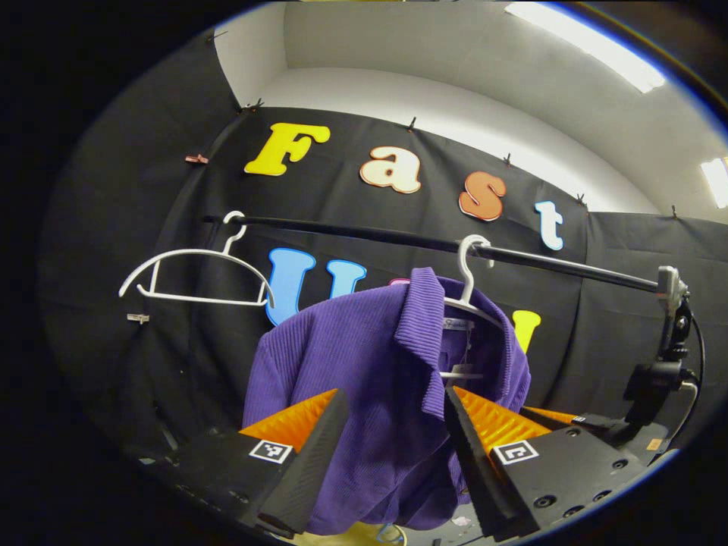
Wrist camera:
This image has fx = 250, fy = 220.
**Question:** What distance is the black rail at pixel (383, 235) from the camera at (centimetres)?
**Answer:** It's 30.5 cm away.

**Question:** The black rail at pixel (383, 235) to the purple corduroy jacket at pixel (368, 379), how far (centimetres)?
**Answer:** Around 19.5 cm.

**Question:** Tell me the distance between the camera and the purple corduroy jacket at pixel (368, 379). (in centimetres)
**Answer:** I'd say 20.7 cm.

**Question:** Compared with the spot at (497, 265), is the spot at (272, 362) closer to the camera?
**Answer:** Yes

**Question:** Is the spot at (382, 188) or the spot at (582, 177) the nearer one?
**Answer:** It's the spot at (382, 188).

